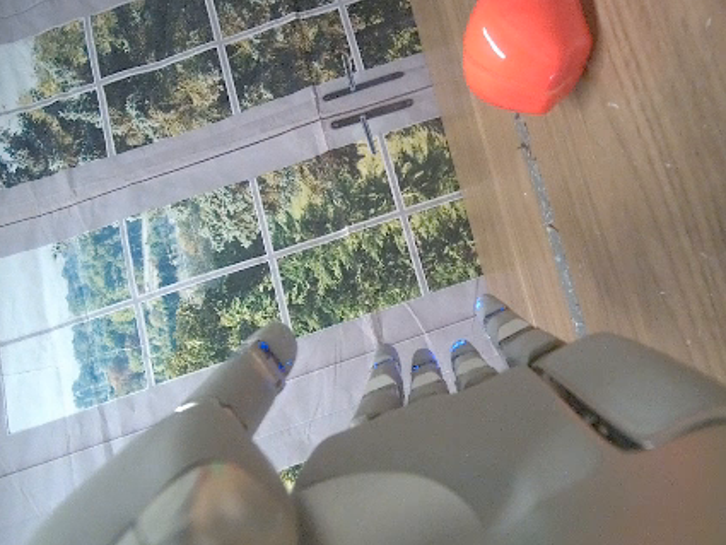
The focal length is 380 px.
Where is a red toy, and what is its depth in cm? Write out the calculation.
Pixel: (526, 35)
Endpoints: (463, 50), (590, 50)
Size in the image = 590 - 463 = 127 px
Real size: about 5.8 cm
Depth = focal length * real size / size in the image = 380 * 5.8 / 127 = 17.4 cm
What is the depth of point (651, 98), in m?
0.151
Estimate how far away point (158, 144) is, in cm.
57.4
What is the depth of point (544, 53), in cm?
17.0
